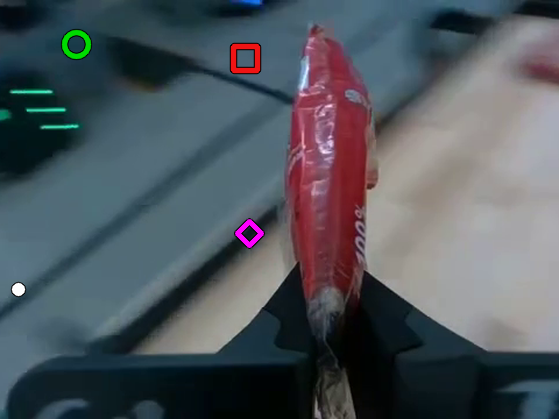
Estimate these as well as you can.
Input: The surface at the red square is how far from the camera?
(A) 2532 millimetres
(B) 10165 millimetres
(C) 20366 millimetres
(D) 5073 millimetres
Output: (A)
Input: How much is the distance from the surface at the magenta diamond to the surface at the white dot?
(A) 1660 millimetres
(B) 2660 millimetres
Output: (A)
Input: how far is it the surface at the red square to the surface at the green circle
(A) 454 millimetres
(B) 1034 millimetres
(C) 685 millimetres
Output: (B)
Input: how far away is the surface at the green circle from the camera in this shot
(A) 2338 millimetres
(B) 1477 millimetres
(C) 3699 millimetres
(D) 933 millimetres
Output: (A)
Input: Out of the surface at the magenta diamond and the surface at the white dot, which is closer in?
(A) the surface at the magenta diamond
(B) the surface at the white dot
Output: (A)
